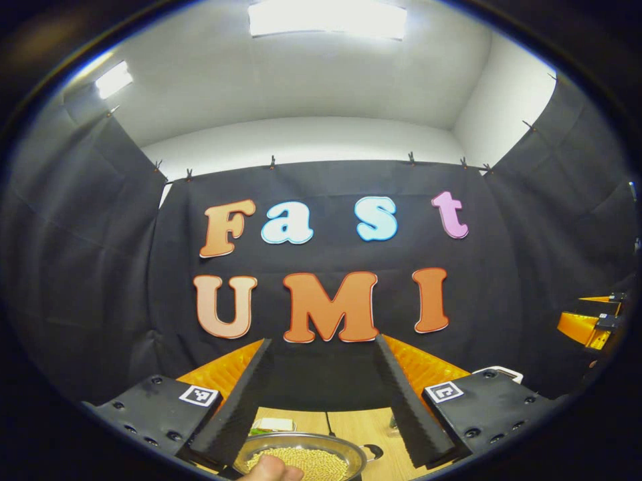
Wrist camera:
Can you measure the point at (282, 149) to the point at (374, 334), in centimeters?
Measured in 3D, the distance from the point at (282, 149) to the point at (374, 334) is 211.8 centimeters.
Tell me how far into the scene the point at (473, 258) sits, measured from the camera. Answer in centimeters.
The point at (473, 258) is at a depth of 89.0 centimeters.
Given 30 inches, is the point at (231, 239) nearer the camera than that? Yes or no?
No.
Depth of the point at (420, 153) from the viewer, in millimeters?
The point at (420, 153) appears at a camera distance of 2112 millimeters.
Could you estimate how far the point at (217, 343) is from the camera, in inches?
The z-distance from the camera to the point at (217, 343) is 30.9 inches.
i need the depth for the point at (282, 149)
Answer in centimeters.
The point at (282, 149) appears at a camera distance of 208.4 centimeters.
